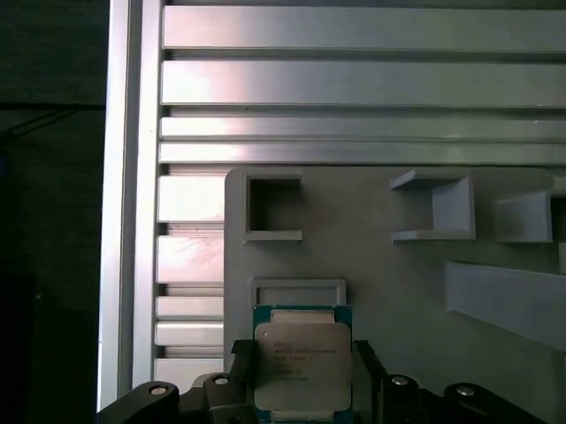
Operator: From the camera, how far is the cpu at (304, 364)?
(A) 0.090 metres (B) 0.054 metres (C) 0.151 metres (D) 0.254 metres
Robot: C
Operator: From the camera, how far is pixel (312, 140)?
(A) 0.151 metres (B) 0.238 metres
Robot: B
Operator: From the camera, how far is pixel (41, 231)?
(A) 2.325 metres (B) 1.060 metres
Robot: B
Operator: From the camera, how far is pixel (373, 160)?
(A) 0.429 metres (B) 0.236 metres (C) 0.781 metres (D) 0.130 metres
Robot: B
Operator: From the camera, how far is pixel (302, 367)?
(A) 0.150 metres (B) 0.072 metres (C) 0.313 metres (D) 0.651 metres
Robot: A
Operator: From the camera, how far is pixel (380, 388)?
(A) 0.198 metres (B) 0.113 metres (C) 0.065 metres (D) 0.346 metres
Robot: B
